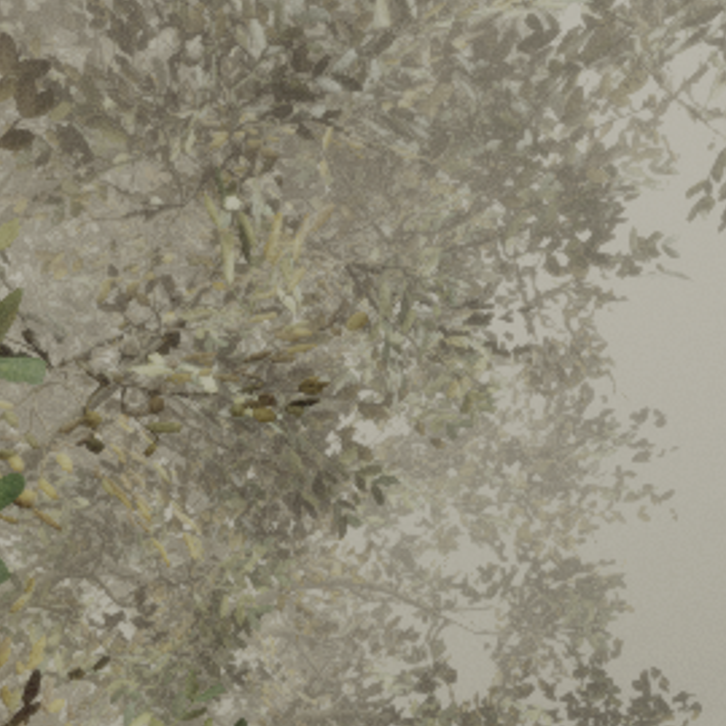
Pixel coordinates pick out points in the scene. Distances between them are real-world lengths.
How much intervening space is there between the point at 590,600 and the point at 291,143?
27.0 feet

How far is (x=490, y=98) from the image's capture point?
24.6 ft

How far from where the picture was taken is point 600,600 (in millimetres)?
13310

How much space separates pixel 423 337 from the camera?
577 centimetres

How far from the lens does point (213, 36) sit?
4.84m

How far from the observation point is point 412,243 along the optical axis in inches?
294

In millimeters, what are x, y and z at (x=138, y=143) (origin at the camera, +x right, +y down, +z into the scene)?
(-1384, -1254, 5421)

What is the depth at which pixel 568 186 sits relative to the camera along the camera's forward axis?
7737 mm

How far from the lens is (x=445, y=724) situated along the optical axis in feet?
30.3

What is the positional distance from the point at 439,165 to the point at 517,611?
28.3 feet

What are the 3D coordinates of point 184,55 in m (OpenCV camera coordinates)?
(-1.00, -1.58, 4.95)

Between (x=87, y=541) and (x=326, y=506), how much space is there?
7.42 feet

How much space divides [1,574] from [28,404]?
10.1 metres

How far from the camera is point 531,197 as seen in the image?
8.20 meters

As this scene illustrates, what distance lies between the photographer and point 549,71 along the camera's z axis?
20.8ft

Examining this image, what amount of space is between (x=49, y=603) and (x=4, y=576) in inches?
242
